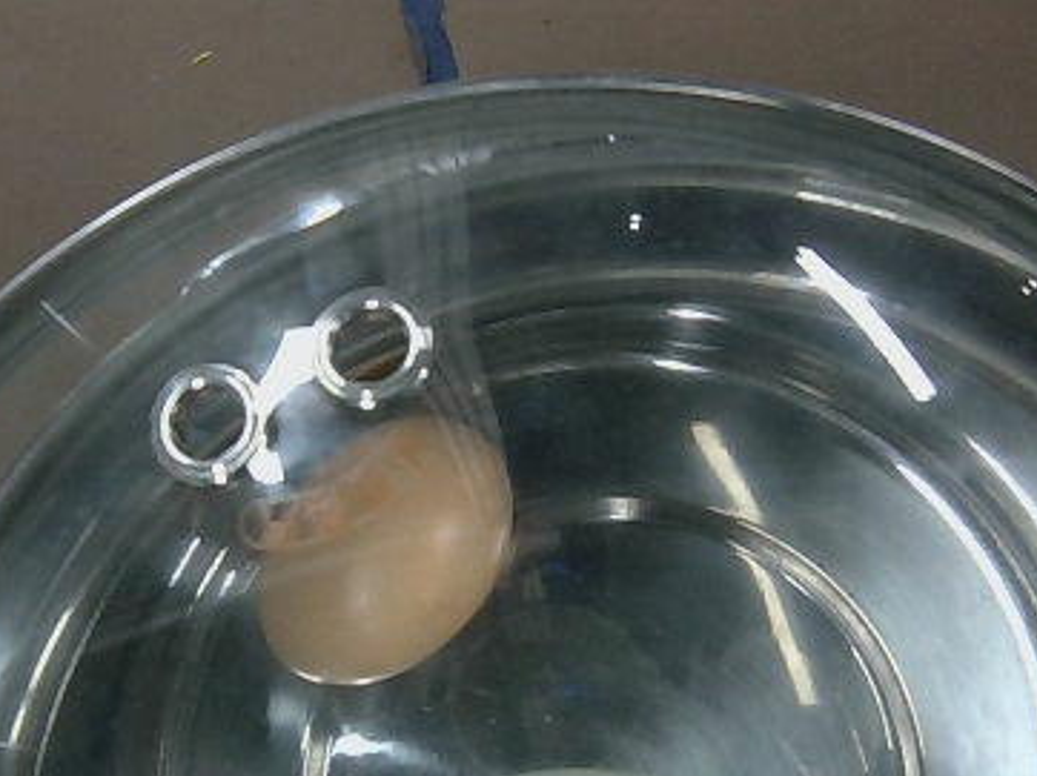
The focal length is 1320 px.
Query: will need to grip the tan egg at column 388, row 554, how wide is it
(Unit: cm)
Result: 5.7
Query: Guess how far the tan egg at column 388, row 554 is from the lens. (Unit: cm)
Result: 25.5
